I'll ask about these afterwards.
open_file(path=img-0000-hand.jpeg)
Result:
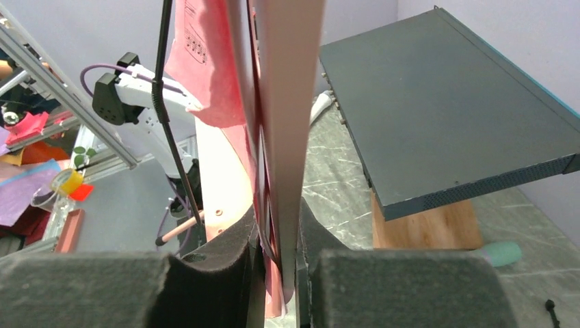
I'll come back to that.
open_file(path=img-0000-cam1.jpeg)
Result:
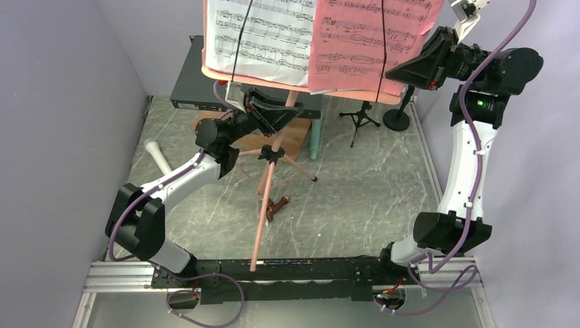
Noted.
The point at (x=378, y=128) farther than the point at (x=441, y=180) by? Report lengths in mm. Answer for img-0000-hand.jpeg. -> Compared with the point at (x=441, y=180), the point at (x=378, y=128) is farther from the lens by 87mm.
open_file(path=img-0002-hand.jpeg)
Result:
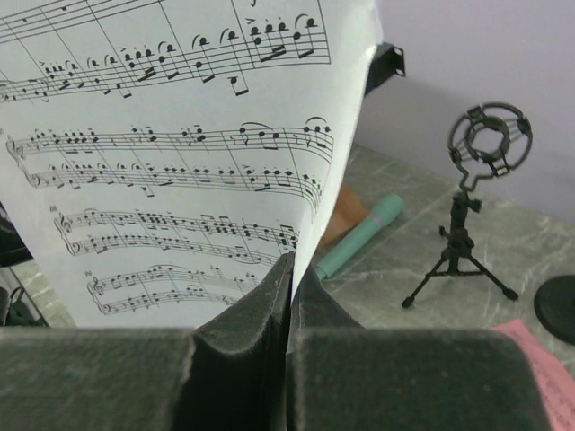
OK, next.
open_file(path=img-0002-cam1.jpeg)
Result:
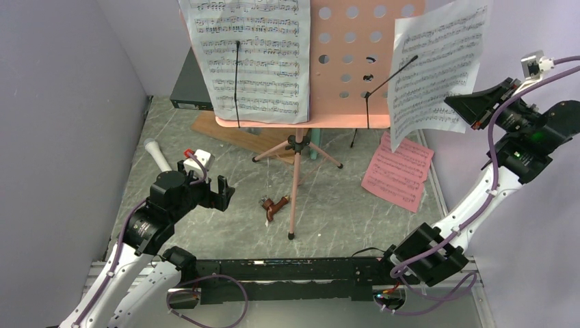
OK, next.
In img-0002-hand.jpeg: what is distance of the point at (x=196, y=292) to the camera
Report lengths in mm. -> The photo places the point at (x=196, y=292) at a depth of 212mm.
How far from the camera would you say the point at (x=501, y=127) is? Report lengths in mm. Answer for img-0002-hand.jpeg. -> The point at (x=501, y=127) sits 472mm from the camera.
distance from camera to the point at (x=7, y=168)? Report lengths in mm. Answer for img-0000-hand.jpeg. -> In camera coordinates, the point at (x=7, y=168) has a depth of 2022mm.
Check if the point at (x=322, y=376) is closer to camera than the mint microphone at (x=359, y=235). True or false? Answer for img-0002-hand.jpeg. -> true
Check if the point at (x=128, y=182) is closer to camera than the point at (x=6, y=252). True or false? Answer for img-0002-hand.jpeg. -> true
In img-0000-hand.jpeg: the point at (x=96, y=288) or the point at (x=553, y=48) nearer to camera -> Between the point at (x=553, y=48) and the point at (x=96, y=288), the nearer to the camera turns out to be the point at (x=96, y=288).
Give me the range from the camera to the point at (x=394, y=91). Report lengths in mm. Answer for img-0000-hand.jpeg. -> The point at (x=394, y=91) appears at a camera distance of 519mm.
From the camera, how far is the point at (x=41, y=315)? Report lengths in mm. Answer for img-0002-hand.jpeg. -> The estimated depth of the point at (x=41, y=315) from the camera is 821mm.
